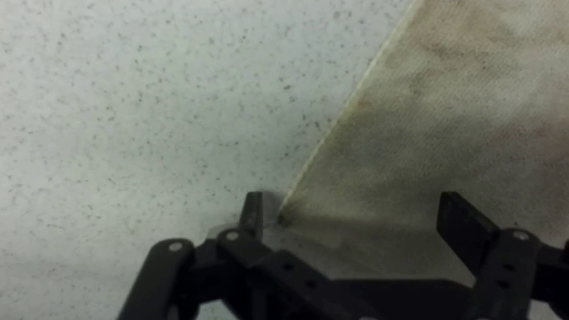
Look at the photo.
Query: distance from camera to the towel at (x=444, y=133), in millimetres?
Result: ~150 mm
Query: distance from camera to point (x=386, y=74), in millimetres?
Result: ~141 mm
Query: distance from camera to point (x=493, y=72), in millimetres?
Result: ~140 mm
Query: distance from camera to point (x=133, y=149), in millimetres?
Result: ~156 mm
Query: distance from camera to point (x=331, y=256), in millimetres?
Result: ~178 mm
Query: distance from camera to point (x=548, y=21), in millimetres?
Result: ~131 mm
